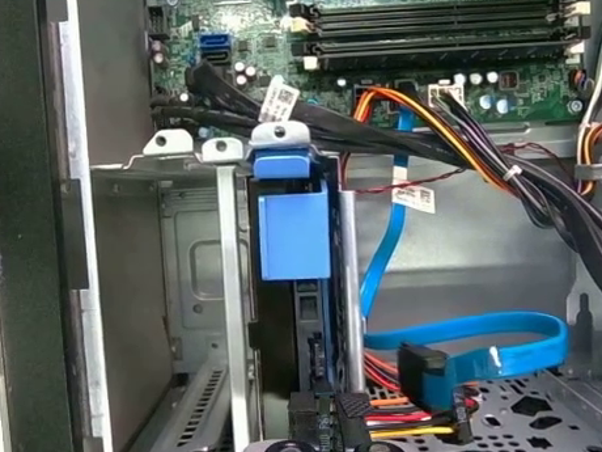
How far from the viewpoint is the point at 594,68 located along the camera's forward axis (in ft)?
0.970

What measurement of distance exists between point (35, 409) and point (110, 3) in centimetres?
17.6

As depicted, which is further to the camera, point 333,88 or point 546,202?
point 333,88

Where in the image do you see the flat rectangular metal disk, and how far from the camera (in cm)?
[293, 237], 15.9 cm

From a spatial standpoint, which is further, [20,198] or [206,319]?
[206,319]

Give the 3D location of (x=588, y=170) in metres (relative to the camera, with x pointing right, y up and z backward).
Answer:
(0.151, 0.029, -0.274)

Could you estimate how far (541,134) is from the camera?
303 mm

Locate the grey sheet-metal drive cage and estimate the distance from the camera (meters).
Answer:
[193, 291], 0.314 meters

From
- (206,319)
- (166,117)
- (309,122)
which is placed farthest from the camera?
(206,319)

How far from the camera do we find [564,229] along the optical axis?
23.2cm

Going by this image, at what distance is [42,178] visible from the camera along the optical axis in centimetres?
14.2

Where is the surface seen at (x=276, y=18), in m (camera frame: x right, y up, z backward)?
(-0.014, 0.117, -0.291)

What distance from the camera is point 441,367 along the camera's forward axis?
6.46 inches

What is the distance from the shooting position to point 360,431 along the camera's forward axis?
13.2cm

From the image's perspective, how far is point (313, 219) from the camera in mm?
159

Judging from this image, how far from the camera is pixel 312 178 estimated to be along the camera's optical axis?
168 mm

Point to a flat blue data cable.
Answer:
(525, 357)

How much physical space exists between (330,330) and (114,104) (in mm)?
140

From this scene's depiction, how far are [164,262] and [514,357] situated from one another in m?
0.208

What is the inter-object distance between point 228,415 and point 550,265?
0.211m
